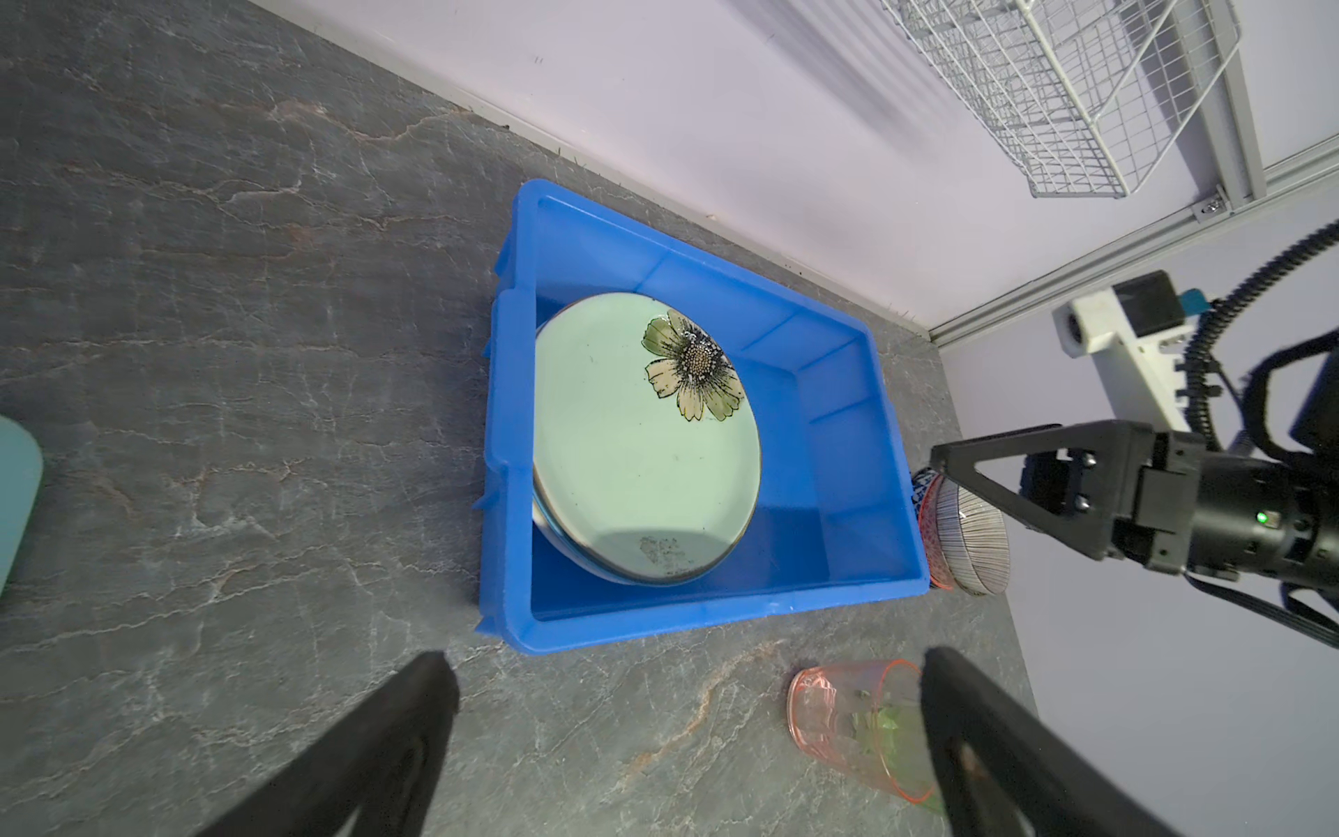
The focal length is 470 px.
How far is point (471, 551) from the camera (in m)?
0.291
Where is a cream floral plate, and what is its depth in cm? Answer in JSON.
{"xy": [648, 455], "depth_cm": 34.6}
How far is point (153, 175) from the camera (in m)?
0.254
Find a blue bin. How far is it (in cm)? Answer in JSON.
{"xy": [830, 547], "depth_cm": 47.6}
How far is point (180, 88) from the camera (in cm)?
27.4
